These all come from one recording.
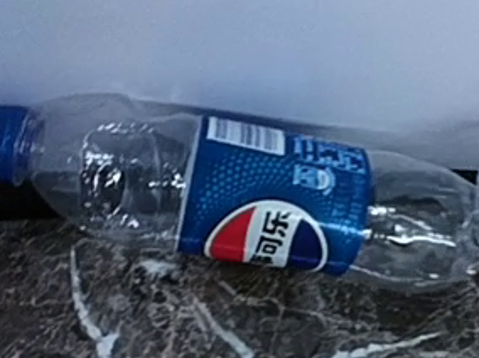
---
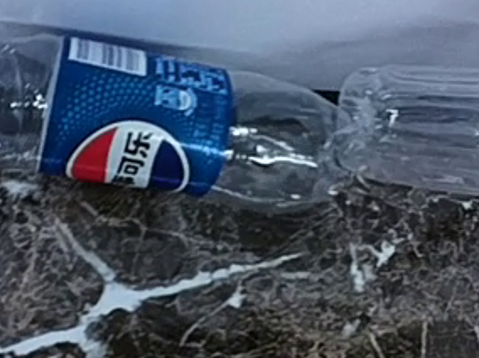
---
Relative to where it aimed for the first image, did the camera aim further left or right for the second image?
right
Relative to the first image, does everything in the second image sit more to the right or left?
left
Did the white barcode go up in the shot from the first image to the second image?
yes
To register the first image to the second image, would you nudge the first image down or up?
up
